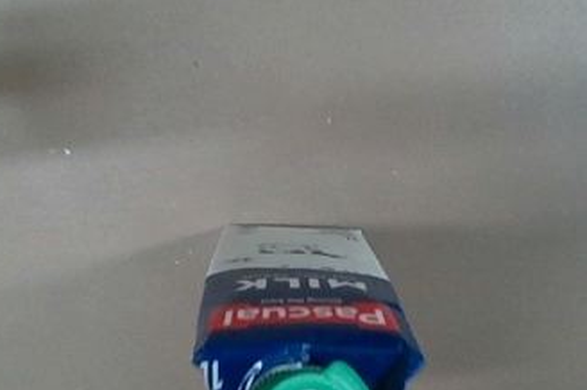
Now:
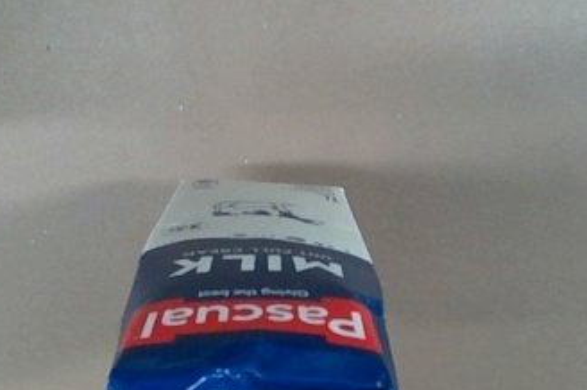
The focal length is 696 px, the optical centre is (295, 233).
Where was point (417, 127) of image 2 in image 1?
[566, 131]
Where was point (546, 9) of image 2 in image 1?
out of view
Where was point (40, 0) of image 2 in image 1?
[188, 17]
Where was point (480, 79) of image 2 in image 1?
out of view
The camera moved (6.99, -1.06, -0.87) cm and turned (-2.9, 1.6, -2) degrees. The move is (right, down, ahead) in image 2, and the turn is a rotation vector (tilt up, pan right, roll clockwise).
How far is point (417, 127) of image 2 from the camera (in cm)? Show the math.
Same point in image 1: (566, 131)
Lens distortion: small
With the camera's turn undone = (566, 131) rotated by (2.9, -1.6, 2) degrees = (550, 105)
Shift in x = 550 - 417 = 133 px
Pixels from centre = 550 - 295 = 255 px
Depth = (focal length × move right - pixels from centre × move ahead) / shift = (696 × 6.99 - 255 × (-0.87)) / 133 = (4865.04 - (-221.85)) / 133 = 5086.89 / 133 = 38.2 cm
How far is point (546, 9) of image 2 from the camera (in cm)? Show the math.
Same point in image 1: out of view, so can't triangulate
Depth ≈ 37.1 cm
